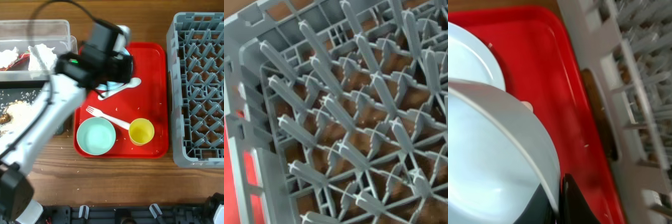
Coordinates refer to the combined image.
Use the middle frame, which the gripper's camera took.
Which is at a greater distance from the camera, point <242, 40> or point <443, 204>?

Point <242, 40>.

Estimate the camera's range to point <429, 1>.

423 millimetres.

Is point <235, 28> less than 700 millimetres from the camera?

Yes.

Is point <395, 24> less than 200 millimetres out from the lens?

No.

